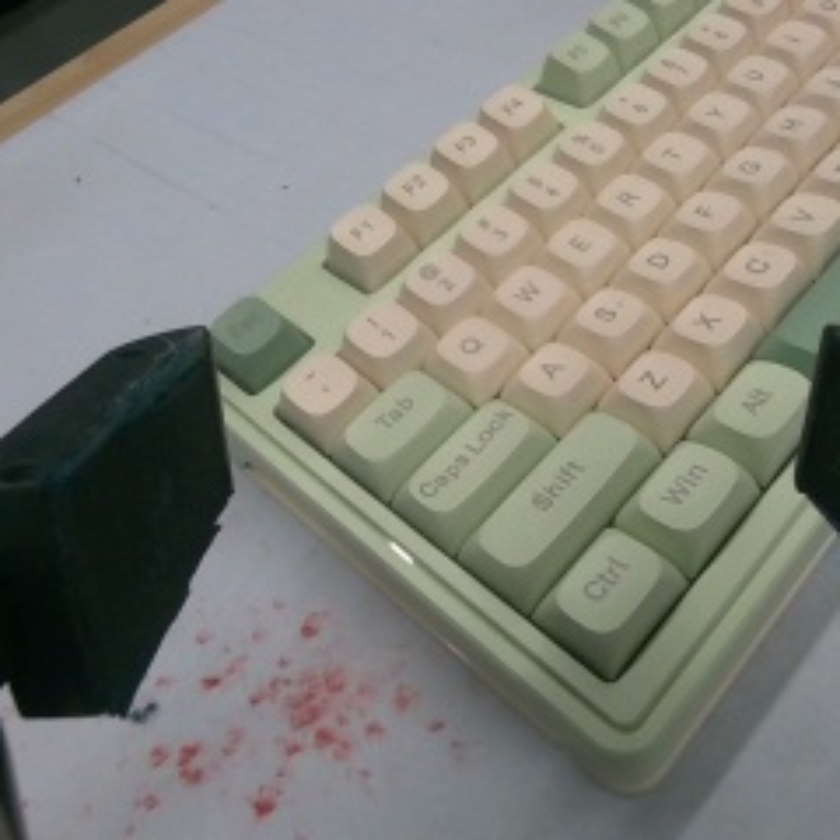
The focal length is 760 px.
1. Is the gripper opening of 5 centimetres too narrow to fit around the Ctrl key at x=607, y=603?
no
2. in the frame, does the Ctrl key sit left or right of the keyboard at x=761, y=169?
left
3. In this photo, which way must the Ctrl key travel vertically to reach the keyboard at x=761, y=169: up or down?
up
